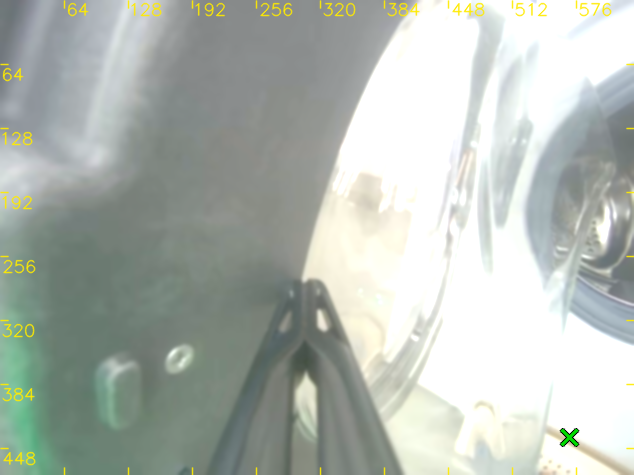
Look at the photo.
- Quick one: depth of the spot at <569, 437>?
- about 45.4 cm
